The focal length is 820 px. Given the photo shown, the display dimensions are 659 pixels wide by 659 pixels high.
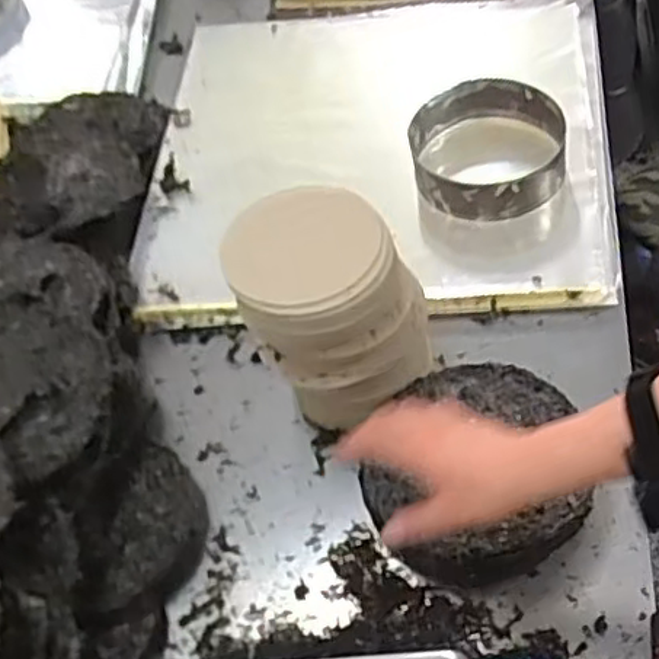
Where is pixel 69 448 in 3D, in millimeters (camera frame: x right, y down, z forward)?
(-227, 112, 782)

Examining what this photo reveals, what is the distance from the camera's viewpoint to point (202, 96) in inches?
47.25

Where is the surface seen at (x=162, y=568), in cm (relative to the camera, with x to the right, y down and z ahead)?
(-15.0, 21.9, 75.9)

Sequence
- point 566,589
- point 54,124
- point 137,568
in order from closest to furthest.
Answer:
point 566,589, point 137,568, point 54,124

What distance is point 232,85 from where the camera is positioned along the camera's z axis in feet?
3.959

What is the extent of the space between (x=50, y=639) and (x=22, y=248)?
0.484 meters

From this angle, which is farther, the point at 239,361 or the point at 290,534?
the point at 239,361

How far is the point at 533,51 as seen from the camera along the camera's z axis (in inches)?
42.73

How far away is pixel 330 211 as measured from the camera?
2.489 feet

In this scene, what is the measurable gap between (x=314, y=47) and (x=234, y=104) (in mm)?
143

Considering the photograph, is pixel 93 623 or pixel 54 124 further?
pixel 54 124

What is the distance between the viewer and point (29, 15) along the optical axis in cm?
148.6

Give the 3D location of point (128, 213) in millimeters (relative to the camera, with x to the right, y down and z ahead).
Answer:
(-223, -125, 1058)

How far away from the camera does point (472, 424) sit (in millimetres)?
553

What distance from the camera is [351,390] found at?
0.772 metres

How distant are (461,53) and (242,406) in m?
0.559

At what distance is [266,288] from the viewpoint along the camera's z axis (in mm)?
725

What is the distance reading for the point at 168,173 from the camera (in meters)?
1.109

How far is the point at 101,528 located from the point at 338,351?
275mm

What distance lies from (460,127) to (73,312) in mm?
477

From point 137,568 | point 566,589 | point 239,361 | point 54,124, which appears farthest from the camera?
point 54,124

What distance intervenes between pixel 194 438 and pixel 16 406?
159 mm
